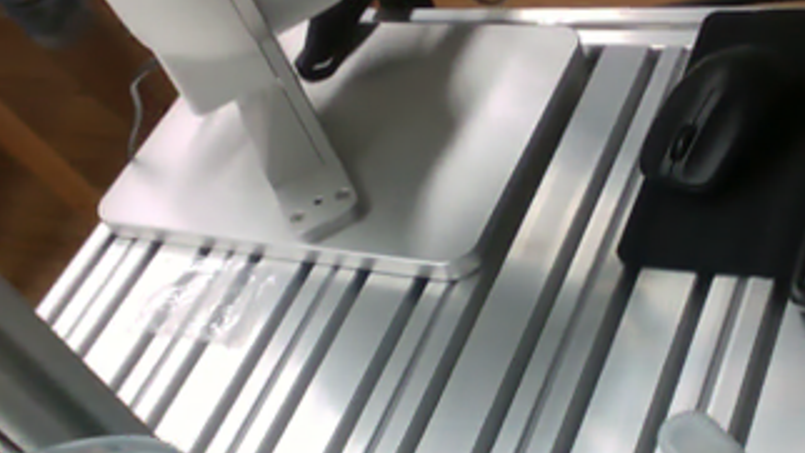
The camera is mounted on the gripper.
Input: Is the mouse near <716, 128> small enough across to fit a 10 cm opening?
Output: yes
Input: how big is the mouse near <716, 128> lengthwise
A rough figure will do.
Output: approximately 10 cm
